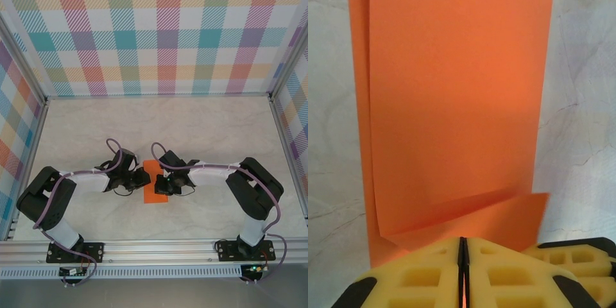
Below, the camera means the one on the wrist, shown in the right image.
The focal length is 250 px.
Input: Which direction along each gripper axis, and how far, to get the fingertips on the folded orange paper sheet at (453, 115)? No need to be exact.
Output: Left by 0 cm, up by 4 cm and forward by 3 cm.
